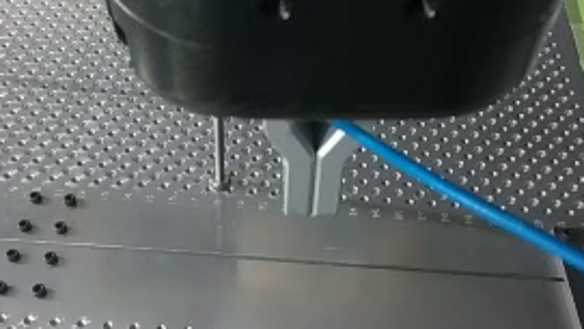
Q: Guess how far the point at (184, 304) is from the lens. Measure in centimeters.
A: I'd estimate 50.5 centimeters.
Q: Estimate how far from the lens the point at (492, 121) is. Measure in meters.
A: Estimated at 0.666 meters.
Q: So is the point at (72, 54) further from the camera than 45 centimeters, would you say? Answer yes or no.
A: Yes.
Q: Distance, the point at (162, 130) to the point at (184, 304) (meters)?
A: That's roughly 0.193 meters.
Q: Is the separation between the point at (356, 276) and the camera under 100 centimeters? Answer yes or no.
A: Yes.
